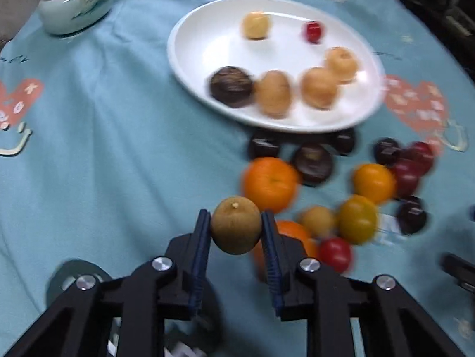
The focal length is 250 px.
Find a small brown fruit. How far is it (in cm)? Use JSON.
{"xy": [235, 231], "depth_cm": 11.4}
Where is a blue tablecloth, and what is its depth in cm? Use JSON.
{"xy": [102, 154], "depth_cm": 21.4}
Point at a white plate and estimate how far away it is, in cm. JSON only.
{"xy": [193, 54], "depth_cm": 28.0}
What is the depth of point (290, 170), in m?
0.194
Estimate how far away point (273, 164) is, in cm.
19.1
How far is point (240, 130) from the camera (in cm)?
23.9
